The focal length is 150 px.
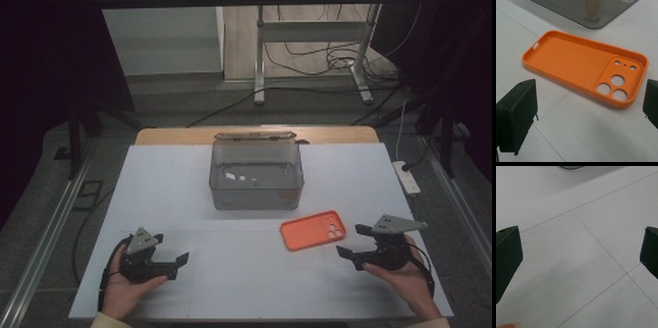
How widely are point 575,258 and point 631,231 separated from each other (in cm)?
7.6

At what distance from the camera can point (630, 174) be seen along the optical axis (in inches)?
8.97

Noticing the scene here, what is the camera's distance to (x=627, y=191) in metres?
0.21

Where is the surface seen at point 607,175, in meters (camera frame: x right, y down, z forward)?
(0.046, -0.107, 0.220)

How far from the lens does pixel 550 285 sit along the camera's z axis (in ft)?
0.41

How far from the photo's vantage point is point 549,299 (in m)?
0.12

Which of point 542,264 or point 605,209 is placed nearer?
point 542,264

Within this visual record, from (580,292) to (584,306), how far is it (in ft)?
0.04

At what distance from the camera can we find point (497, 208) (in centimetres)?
15.9

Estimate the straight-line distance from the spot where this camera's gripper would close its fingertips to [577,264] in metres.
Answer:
0.04

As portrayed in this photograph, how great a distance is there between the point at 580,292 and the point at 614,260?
47 mm

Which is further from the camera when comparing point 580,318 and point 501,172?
point 501,172

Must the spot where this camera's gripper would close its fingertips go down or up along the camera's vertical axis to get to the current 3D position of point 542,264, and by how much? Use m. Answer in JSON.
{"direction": "down", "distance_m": 0.021}

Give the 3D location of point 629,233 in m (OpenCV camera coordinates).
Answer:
(0.058, -0.015, 0.166)

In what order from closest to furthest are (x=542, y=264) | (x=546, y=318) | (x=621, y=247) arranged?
(x=546, y=318) < (x=542, y=264) < (x=621, y=247)

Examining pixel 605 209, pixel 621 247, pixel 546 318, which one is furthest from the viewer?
pixel 605 209

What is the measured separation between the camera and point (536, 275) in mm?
127

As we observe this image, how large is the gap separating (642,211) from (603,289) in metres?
0.12

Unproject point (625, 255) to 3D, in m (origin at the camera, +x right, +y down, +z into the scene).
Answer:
(0.049, 0.009, 0.151)

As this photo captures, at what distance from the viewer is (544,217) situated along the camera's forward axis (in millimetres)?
162

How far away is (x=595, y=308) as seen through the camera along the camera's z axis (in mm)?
120

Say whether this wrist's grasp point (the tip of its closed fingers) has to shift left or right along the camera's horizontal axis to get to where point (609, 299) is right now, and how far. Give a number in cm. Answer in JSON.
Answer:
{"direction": "right", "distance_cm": 2.7}

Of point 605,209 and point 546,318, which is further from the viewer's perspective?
point 605,209

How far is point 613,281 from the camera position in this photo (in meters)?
0.13

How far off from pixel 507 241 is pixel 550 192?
0.405 ft

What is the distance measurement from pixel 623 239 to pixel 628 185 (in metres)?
0.10

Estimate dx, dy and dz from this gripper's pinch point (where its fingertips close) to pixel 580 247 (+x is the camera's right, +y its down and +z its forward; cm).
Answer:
(0.2, 0.6, 4.0)
